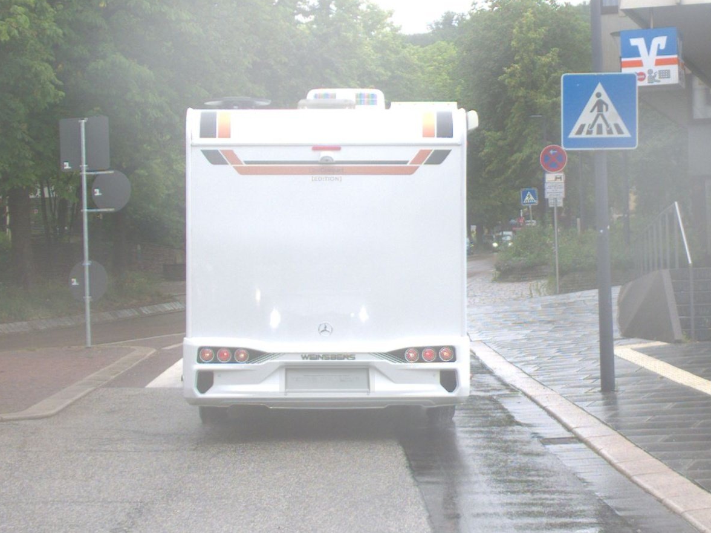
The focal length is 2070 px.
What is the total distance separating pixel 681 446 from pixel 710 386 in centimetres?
506

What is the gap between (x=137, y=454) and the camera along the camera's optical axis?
1549 cm

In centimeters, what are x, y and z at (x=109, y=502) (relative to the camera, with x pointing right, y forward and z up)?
(-149, 1261, -142)

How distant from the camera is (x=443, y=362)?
1550 centimetres

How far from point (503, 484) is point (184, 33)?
91.2 feet

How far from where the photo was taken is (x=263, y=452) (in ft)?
51.2

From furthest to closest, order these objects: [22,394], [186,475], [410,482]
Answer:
[22,394] → [186,475] → [410,482]

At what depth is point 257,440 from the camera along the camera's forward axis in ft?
52.2

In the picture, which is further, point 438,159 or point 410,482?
point 438,159

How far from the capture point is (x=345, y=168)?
15.9m

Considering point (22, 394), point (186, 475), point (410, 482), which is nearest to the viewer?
point (410, 482)

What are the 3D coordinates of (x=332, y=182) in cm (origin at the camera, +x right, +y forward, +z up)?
(-17, 1588, 64)

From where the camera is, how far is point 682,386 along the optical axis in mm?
20085

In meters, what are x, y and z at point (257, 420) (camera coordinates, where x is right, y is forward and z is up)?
(-0.75, 15.79, -1.16)

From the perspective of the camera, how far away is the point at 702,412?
17208 mm

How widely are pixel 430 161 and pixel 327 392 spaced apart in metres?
1.93

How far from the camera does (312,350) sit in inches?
625

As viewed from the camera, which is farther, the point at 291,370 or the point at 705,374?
the point at 705,374

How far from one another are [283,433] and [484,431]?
5.41ft

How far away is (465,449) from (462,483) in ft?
0.88

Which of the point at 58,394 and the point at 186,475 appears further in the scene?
the point at 58,394

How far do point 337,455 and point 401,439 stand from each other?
0.95 m

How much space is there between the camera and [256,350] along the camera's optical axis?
15807mm
